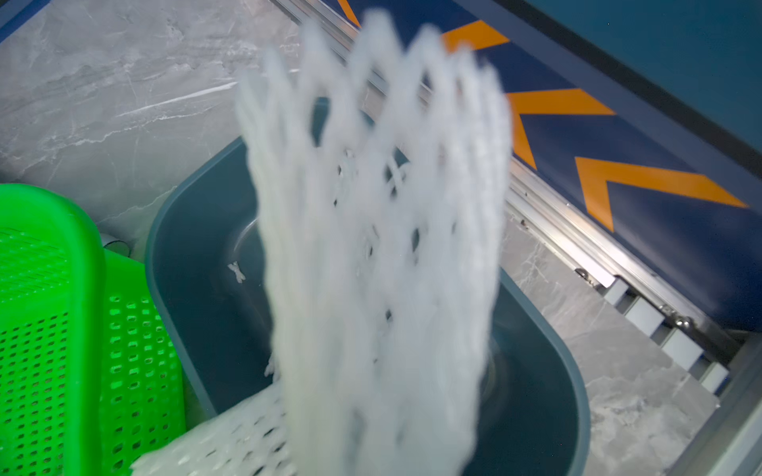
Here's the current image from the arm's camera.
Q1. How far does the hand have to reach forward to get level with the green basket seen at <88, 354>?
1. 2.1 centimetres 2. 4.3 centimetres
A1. 1.

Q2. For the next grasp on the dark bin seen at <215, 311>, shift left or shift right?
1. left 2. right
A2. 1.

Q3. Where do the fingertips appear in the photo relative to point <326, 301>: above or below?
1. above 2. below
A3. 2.

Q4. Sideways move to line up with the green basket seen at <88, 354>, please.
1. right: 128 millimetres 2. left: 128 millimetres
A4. 2.

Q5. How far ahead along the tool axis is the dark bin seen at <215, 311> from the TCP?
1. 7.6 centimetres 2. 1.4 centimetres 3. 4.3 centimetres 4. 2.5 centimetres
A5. 1.

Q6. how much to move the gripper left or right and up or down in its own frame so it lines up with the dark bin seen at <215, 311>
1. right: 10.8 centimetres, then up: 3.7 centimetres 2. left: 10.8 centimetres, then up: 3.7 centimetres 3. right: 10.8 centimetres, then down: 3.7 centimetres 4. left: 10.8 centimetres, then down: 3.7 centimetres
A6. 4.

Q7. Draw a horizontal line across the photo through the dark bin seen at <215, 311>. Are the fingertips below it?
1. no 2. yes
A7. 2.

